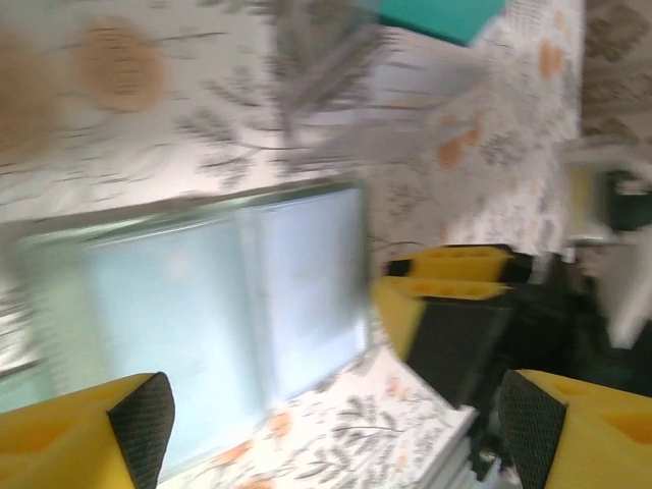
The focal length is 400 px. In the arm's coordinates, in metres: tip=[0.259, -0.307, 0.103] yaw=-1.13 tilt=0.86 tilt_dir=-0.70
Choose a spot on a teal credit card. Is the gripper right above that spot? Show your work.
Teal credit card: at (458, 20)
Going straight down, the gripper lands at: (172, 316)
Offset right in the picture ≈ 0.111 m
Offset up in the picture ≈ 0.120 m
Picture right, in the arm's axes = (cos(yaw), sin(yaw)) = (cos(-1.13), sin(-1.13)) = (0.427, -0.904)
Picture up, in the arm's axes = (-sin(yaw), cos(yaw)) = (0.904, 0.427)
Move = offset right · picture right + offset up · picture up = 0.111 · (0.427, -0.904) + 0.120 · (0.904, 0.427) = (0.156, -0.049) m
Target = tip + move = (0.259, -0.307) + (0.156, -0.049) = (0.415, -0.356) m
Distance to move = √(0.156² + (-0.049)²) = 0.164 m
Lined up (within 0.02 m)? 0.164 ≥ 0.02, so no
